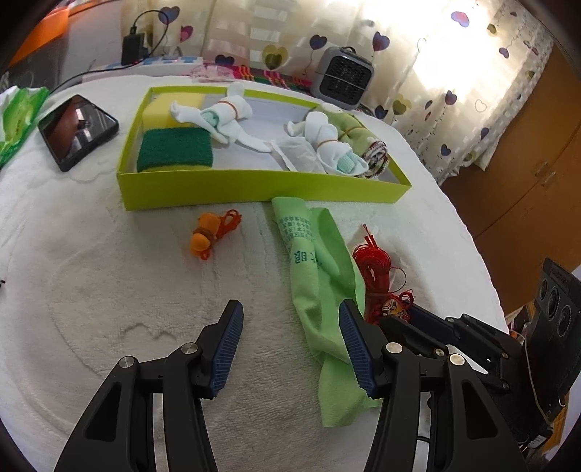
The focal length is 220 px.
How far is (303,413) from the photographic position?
0.104 meters

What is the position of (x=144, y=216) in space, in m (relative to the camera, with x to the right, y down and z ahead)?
(-0.101, -0.021, 0.130)

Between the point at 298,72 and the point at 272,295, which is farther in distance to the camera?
the point at 298,72

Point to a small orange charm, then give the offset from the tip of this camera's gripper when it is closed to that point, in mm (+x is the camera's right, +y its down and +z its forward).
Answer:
[205,236], offset (-49, -41, -6)

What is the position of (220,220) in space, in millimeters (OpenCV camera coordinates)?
(-42, -16, 131)

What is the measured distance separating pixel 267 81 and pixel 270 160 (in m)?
0.325

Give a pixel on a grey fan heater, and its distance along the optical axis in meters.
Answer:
(343, 78), 0.352 meters

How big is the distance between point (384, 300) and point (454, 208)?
0.352 metres

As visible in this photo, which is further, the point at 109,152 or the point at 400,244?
the point at 400,244

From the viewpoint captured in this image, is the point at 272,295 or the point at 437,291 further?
the point at 437,291

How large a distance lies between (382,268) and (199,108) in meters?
0.204

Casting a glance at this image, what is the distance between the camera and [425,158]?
79.4cm

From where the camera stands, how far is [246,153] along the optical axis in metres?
0.193

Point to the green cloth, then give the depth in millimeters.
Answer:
[309,261], 138 millimeters

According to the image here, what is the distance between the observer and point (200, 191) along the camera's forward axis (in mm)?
136

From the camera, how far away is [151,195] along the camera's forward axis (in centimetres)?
12.2

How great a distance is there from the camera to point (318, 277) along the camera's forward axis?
146 millimetres

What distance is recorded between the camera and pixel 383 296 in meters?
0.150

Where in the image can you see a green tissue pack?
[18, 116]

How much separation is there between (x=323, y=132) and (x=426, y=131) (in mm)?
814

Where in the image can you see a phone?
(78, 127)

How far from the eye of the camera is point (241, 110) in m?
0.189

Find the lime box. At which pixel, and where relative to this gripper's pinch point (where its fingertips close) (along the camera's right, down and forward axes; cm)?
(254, 189), offset (-2.5, -7.5, 2.3)
